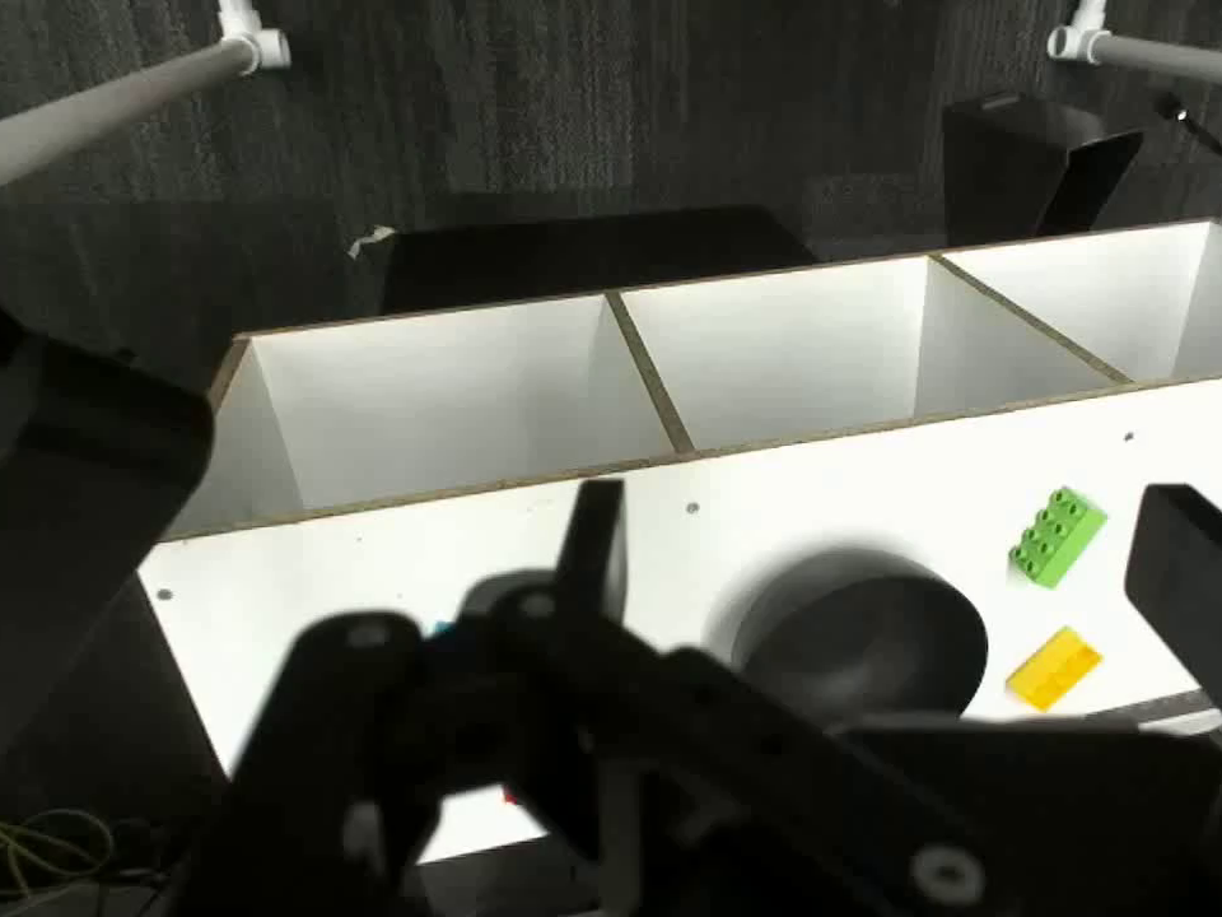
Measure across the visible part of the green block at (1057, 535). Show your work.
Physical size ≈ 6.9 cm
Edge pixels: (1027, 576), (1086, 499)
Size in the image = sqrt((1086 - 1027)^2 + (576 - 499)^2) = 97 px
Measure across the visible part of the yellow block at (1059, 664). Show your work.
Physical size ≈ 6.6 cm
Edge pixels: (1024, 700), (1082, 641)
Size in the image = sqrt((1082 - 1024)^2 + (700 - 641)^2) = 83 px
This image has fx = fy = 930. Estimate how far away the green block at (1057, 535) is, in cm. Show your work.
Depth = focal length * physical size / size in the image = 930 * 6.9 / 97 = 66.2 cm
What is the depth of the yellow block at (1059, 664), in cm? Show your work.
Depth = focal length * physical size / size in the image = 930 * 6.6 / 83 = 74.0 cm
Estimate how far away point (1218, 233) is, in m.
0.975
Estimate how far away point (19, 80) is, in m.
1.125
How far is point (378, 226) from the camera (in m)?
1.295
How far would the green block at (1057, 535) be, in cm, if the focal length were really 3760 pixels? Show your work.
Depth = focal length * physical size / size in the image = 3760 * 6.9 / 97 = 267.5 cm
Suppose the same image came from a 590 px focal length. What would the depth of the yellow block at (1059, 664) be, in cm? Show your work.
Depth = focal length * physical size / size in the image = 590 * 6.6 / 83 = 46.9 cm
